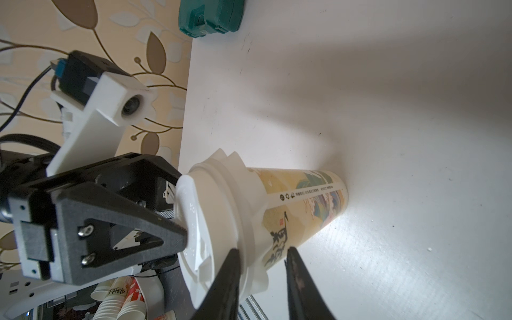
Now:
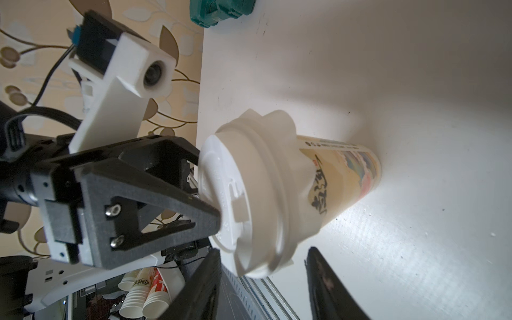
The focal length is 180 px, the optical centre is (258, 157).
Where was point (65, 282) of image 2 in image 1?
[31, 295]
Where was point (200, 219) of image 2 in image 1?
[168, 238]
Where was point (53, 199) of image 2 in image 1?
[28, 221]
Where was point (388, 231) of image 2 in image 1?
[350, 244]
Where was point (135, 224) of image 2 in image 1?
[107, 242]
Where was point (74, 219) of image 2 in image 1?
[47, 239]
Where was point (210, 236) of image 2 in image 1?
[179, 252]
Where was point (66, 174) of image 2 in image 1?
[43, 197]
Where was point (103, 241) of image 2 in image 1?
[75, 259]
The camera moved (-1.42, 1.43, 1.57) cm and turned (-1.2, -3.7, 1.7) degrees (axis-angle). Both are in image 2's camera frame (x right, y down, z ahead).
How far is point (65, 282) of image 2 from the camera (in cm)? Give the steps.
In image 1: (31, 295)
Lens distortion: small, but non-square pixels can throw off triangulation
Depth by eye ≈ 32.7 cm
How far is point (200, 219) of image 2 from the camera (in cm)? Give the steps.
In image 1: (168, 238)
Lens distortion: small, but non-square pixels can throw off triangulation
Depth by eye ≈ 11.8 cm
